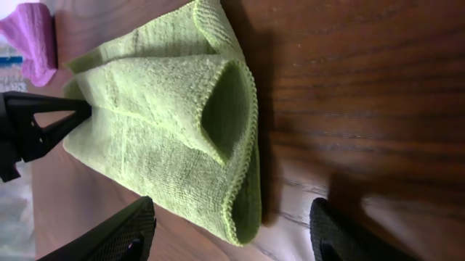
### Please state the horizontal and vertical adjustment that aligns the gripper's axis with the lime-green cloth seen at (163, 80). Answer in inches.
1.4 left, then 1.7 up

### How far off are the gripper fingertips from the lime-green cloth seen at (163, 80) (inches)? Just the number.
3.0

